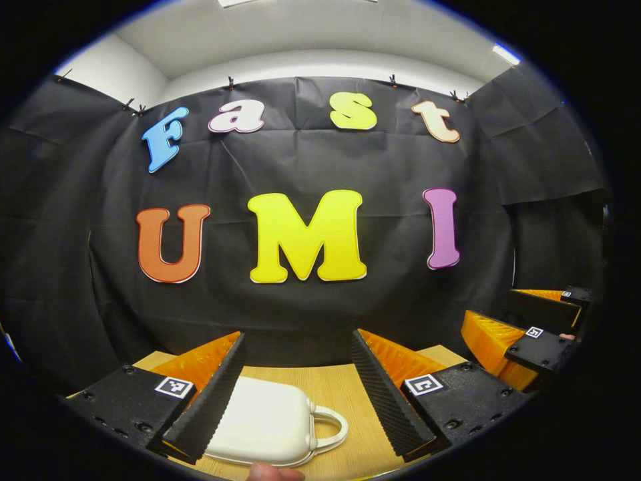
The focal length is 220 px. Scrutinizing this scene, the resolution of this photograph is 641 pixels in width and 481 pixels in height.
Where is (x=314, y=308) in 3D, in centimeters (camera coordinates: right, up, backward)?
(-1.6, -22.3, -57.9)

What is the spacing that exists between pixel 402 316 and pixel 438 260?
0.239m

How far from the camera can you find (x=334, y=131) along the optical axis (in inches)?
25.03

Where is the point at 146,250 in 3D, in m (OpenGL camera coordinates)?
(-0.587, -0.038, -0.541)

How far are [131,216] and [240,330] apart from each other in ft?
2.010

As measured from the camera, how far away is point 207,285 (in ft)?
1.821

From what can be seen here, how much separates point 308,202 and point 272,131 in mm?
325

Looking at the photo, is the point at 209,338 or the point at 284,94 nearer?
the point at 209,338

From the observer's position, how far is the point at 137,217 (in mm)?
548

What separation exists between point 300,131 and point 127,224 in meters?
0.739

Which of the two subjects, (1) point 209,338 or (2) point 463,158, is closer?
(1) point 209,338

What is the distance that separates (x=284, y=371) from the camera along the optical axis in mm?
551

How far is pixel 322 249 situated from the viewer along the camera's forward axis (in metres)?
0.593

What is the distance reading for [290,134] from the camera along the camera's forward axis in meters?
0.624

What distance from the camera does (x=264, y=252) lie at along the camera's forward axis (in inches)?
22.68

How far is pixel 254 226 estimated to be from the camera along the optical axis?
58.1 centimetres

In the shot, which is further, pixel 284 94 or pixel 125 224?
pixel 284 94

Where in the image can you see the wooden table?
[357, 401]
